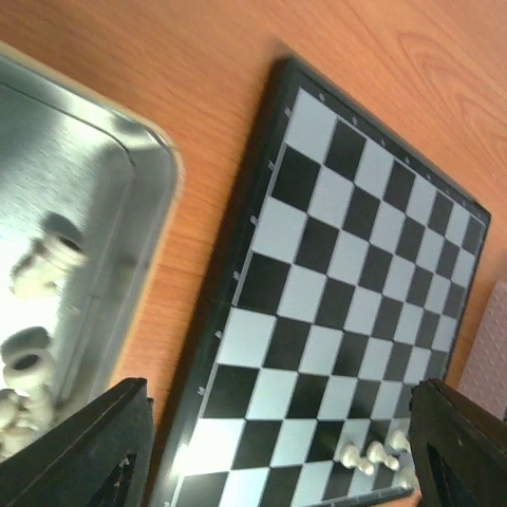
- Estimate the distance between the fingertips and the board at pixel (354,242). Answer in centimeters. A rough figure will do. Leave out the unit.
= 20
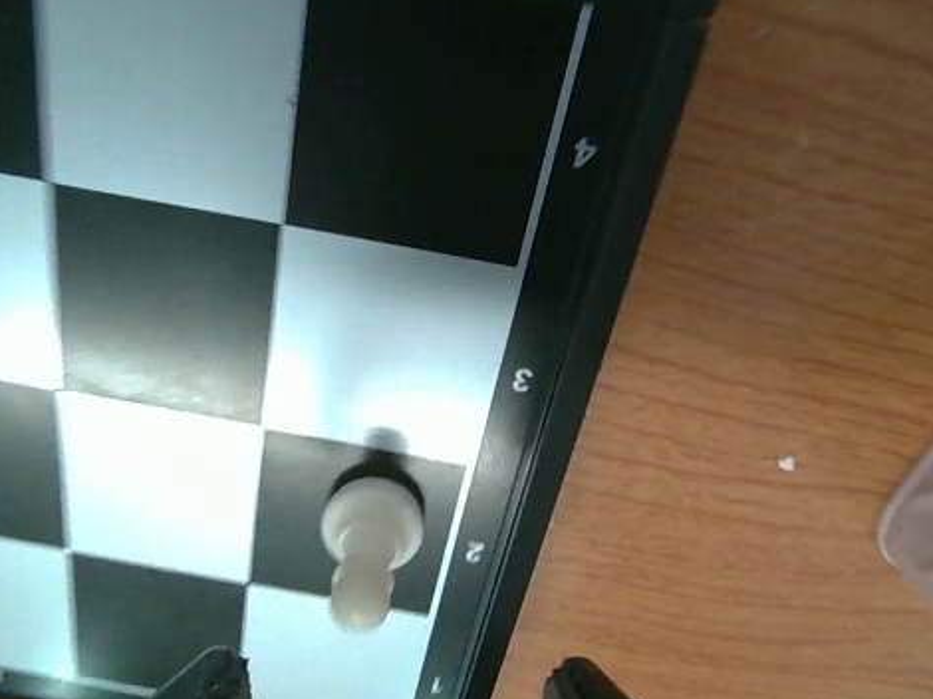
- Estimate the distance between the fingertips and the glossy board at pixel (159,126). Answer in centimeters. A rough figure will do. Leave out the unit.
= 8
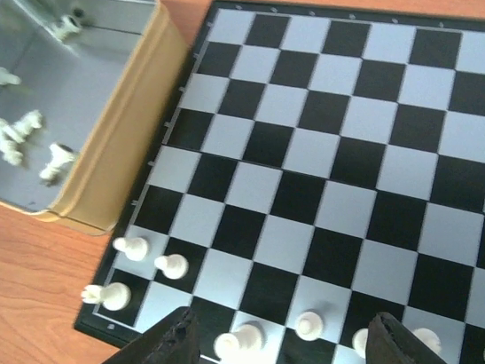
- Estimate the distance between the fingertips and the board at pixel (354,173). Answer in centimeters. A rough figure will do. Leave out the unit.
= 15
